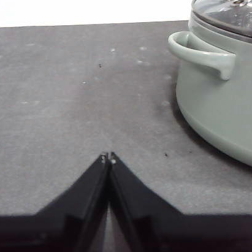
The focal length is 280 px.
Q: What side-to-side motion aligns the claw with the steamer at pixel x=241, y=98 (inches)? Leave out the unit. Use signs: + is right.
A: 4.6
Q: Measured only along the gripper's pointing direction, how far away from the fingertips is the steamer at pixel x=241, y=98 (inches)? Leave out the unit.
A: 4.6
